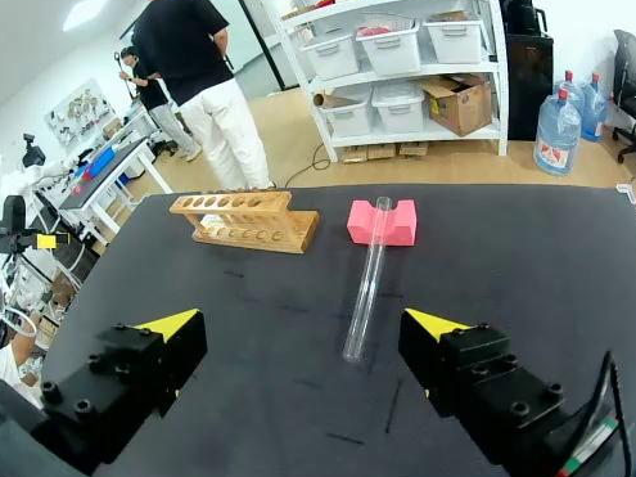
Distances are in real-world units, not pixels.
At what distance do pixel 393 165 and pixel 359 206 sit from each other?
137.7 cm

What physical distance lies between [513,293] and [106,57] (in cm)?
579.1

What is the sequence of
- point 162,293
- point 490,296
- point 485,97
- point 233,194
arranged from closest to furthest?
point 490,296 < point 233,194 < point 162,293 < point 485,97

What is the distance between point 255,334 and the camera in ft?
1.034

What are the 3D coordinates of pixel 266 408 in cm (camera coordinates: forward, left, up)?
(24.9, 5.3, -18.6)

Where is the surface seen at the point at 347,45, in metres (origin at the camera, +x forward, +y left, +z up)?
(1.140, -0.163, 0.991)

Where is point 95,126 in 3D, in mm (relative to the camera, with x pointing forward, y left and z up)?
(3132, 3755, 1809)

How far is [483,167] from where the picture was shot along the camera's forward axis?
1311 millimetres

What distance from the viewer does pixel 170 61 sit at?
0.945 meters

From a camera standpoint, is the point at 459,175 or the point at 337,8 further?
the point at 459,175

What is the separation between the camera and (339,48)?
3.794ft

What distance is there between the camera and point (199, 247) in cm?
46.2

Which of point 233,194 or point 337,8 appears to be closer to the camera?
point 233,194

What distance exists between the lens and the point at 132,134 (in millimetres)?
3247

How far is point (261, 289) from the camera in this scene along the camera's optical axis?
357 millimetres

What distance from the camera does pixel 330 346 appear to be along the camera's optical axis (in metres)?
0.276

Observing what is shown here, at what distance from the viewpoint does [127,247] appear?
567 millimetres

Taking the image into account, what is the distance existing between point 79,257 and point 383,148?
2498 mm

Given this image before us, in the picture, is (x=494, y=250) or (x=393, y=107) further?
(x=393, y=107)

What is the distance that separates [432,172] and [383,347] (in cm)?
140.7

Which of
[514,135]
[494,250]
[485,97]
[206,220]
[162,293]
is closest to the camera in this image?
[494,250]

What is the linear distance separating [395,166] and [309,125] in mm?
1123

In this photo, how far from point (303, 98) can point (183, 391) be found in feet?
10.443
